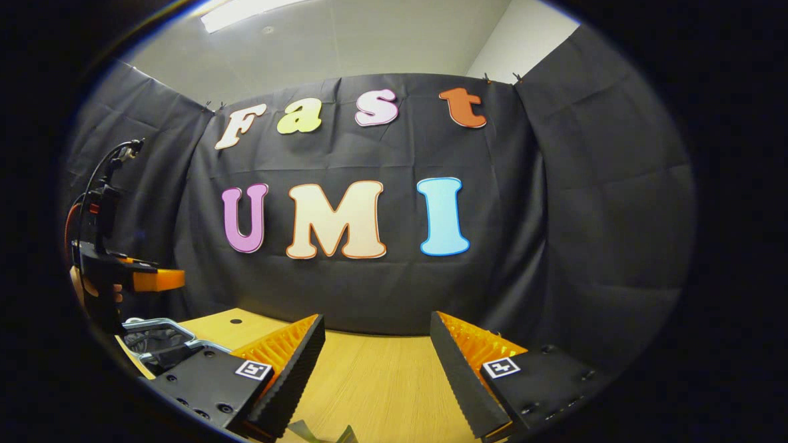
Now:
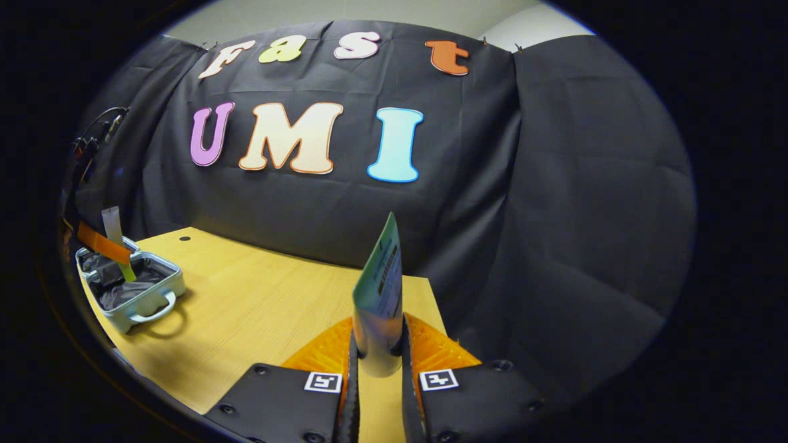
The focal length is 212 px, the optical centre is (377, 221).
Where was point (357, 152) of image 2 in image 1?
[406, 230]
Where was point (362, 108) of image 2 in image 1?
[401, 182]
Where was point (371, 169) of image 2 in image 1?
[424, 246]
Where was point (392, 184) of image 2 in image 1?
[447, 258]
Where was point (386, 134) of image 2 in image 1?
[431, 209]
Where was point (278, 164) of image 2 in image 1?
[329, 251]
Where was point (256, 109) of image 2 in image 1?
[292, 192]
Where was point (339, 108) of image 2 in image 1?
[379, 185]
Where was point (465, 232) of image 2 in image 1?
[516, 284]
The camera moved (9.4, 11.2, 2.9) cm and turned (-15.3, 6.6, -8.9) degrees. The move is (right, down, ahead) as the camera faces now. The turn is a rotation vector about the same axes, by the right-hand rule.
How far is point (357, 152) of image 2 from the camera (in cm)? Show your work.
Match in image 1: (406, 230)
Lens distortion: too large to triangulate
Depth by eye ≈ 66.2 cm
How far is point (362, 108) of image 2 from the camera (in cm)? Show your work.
Match in image 1: (401, 182)
Lens distortion: too large to triangulate
Depth by eye ≈ 63.5 cm
